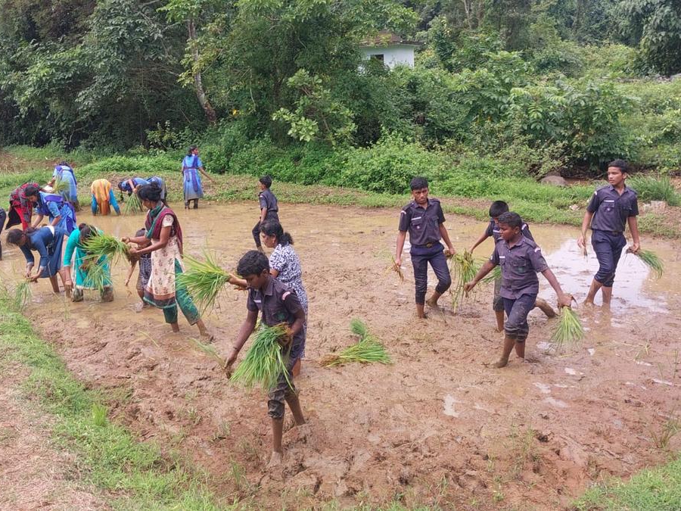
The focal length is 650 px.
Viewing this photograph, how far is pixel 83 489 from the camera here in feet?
12.3

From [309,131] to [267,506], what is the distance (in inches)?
494

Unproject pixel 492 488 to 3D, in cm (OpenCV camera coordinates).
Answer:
(94, 144, 409)

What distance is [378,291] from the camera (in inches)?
317

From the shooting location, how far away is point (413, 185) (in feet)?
21.9

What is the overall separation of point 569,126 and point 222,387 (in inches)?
525

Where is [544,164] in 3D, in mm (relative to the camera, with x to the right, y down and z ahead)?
(4609, -2057, 15033)

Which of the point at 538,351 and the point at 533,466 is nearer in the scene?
the point at 533,466

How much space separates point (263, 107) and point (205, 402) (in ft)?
45.3

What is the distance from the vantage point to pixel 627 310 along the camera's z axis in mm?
7354

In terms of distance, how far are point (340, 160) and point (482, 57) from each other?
23.3ft

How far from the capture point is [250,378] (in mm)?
4248

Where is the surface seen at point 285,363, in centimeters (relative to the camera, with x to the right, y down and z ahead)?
(-38, 74, 446)

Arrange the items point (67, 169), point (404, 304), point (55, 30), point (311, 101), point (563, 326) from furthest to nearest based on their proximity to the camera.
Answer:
point (55, 30) → point (311, 101) → point (67, 169) → point (404, 304) → point (563, 326)

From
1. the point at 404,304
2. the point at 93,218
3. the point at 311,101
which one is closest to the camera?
the point at 404,304

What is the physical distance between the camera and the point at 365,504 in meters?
3.96

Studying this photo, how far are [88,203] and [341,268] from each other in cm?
761

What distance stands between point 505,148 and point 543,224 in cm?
462

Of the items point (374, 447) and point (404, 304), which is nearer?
point (374, 447)

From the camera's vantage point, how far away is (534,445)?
14.8 feet

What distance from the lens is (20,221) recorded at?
28.5 ft

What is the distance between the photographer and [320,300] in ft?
25.3

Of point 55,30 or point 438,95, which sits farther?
point 55,30
